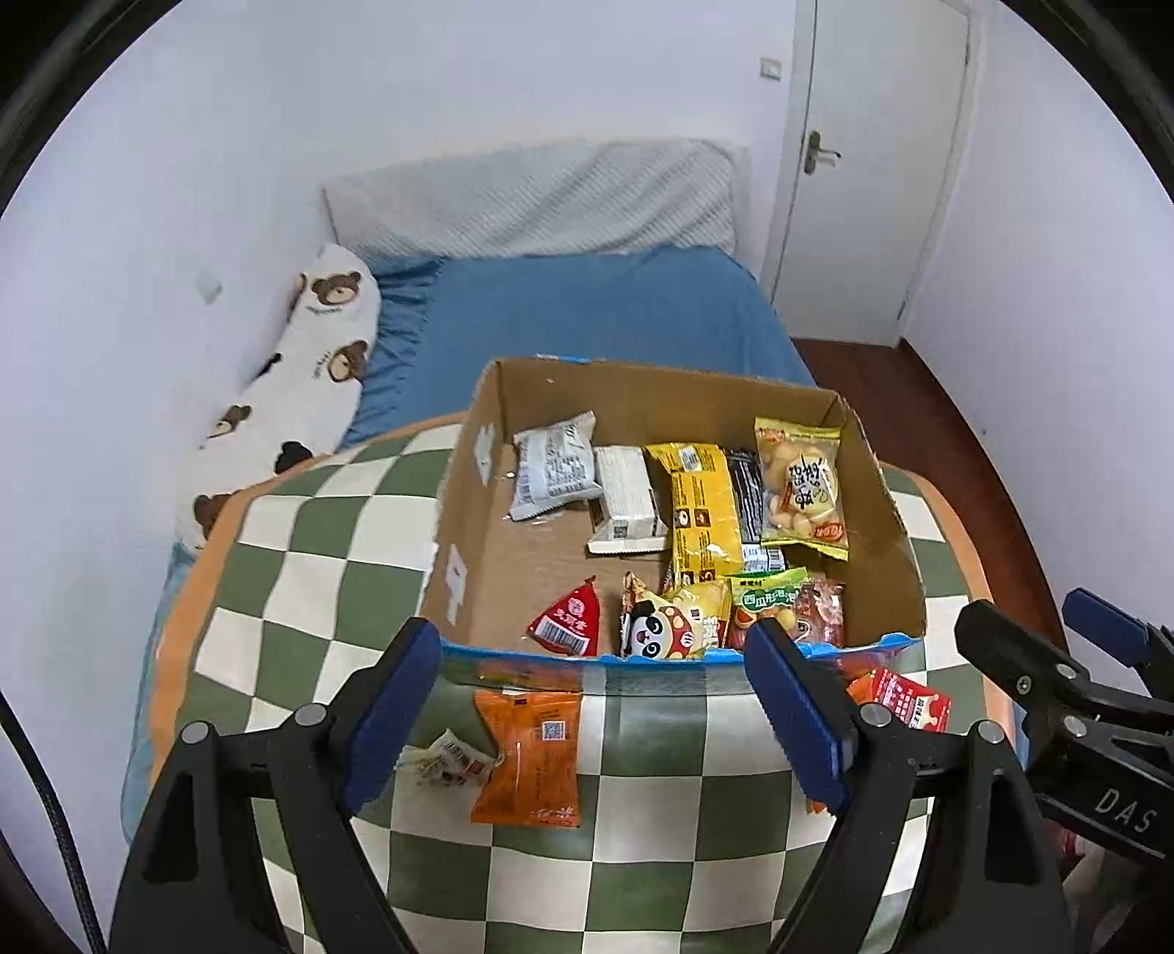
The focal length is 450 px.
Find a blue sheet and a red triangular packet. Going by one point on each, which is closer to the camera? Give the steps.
Blue sheet: pixel (587, 309), depth ≈ 122.1 cm
Red triangular packet: pixel (565, 624), depth ≈ 31.0 cm
Depths: 31.0 < 122.1
Answer: red triangular packet
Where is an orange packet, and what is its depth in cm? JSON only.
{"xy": [528, 760], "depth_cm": 27.4}
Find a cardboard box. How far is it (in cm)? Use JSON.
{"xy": [891, 547], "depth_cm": 30.2}
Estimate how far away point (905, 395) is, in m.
1.710
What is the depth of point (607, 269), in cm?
135.8
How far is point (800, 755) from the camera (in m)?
0.075
